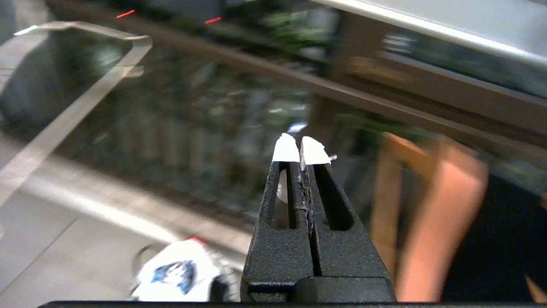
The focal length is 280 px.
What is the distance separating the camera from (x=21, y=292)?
1193mm

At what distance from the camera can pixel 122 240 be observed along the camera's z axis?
1392mm

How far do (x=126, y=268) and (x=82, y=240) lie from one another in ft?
0.92

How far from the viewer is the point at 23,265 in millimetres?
1261

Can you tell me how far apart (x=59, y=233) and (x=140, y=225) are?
38.5cm

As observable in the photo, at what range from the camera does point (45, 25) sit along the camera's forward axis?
918 millimetres

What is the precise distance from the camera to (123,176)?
139.8 cm

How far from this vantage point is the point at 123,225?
1.44m

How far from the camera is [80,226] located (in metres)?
1.41

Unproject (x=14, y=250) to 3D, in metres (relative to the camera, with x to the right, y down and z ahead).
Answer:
(-1.237, 0.461, 1.298)

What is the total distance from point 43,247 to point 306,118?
1414mm

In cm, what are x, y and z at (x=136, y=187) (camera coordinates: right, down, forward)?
(-69.9, 16.9, 138.9)

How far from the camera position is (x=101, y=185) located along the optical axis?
1380 millimetres

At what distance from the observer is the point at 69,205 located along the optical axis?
1.46 meters

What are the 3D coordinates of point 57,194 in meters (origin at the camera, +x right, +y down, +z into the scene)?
(-1.181, 0.222, 1.483)

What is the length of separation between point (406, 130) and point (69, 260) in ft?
5.10

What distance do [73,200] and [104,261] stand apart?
40.8 centimetres
